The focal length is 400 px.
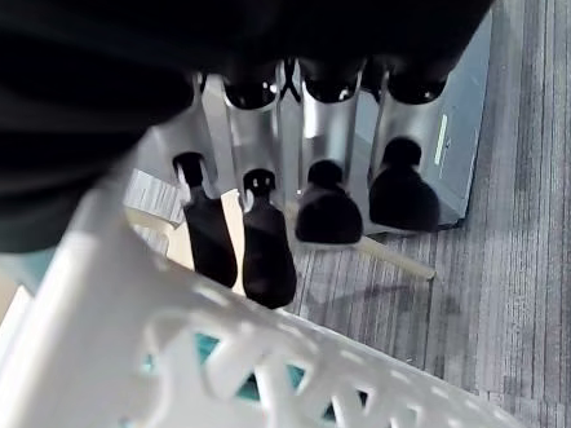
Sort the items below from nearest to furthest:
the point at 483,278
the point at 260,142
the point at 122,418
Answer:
1. the point at 122,418
2. the point at 260,142
3. the point at 483,278

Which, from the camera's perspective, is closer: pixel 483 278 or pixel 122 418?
pixel 122 418

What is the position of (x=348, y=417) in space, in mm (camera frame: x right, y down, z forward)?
(25, 80, 149)

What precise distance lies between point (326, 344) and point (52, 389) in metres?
0.098

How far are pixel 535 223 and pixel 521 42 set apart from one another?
39.1 centimetres

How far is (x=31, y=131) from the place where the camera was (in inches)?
2.46

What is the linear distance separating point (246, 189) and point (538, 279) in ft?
2.030

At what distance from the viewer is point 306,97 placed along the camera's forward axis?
129 mm

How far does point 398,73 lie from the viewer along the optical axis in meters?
0.105

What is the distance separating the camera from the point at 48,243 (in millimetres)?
80

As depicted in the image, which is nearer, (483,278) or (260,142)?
(260,142)

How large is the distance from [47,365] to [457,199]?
75.7cm

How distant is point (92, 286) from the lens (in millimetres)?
90

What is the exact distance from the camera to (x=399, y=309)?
0.747 metres

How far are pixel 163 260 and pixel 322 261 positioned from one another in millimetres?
849

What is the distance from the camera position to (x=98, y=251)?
3.50 inches

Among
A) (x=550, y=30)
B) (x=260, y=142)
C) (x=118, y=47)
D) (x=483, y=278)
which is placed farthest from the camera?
(x=550, y=30)

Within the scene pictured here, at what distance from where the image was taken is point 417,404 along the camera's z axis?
0.178 m

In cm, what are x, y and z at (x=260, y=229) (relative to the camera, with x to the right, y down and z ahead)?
(-0.9, 0.6, 15.4)

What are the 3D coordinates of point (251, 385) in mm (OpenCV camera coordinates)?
(-12, 58, 130)

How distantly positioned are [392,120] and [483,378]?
0.624 meters

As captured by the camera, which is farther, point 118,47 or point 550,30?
point 550,30

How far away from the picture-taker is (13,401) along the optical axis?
0.077 metres
